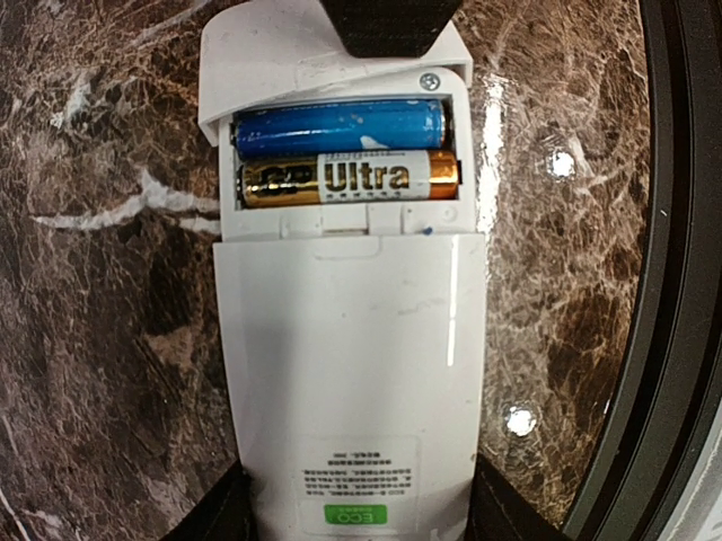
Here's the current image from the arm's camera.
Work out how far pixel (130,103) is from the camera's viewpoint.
3.4 in
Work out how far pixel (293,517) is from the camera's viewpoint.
3.1 in
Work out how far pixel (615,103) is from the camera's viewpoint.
3.3 in
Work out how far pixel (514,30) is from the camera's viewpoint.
3.2 in
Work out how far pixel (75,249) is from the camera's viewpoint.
3.6 in
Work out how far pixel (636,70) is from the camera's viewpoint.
3.2 in
